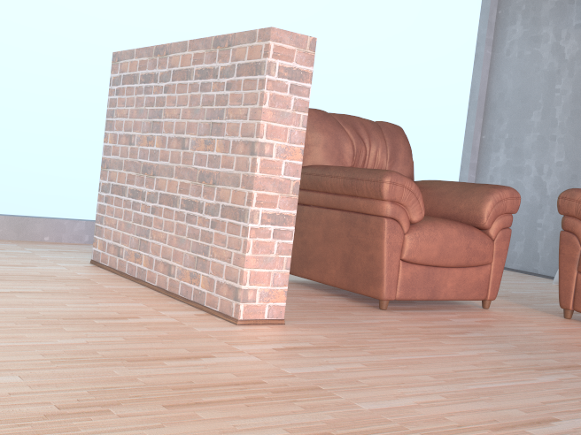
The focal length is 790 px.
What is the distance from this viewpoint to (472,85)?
6663 millimetres

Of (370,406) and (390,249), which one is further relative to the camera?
(390,249)

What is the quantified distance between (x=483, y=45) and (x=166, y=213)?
418cm

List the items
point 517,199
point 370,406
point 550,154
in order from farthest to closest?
point 550,154 → point 517,199 → point 370,406

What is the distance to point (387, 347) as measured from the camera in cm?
271

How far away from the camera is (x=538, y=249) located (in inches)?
241

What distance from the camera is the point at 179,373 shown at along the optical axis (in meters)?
2.05

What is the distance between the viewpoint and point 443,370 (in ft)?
8.06

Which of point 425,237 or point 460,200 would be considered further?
point 460,200

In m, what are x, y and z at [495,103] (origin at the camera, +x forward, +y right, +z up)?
(6.56, 1.71, 0.96)

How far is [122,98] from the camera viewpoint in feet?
12.3

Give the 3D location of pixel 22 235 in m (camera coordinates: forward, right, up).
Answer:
(4.53, -1.55, -0.11)

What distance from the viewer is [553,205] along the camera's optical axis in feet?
19.8

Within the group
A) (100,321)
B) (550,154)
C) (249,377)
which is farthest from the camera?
(550,154)

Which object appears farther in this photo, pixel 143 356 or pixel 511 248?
pixel 511 248

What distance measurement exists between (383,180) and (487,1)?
3798 mm

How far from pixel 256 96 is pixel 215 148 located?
0.31 meters

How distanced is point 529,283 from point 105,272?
10.2 ft

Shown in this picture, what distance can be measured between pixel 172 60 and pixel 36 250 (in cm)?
146

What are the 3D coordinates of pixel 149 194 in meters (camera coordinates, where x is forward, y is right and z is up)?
(3.44, -0.62, 0.10)

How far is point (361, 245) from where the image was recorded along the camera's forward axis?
3.56 m

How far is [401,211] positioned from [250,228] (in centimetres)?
95

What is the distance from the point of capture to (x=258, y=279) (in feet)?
9.24
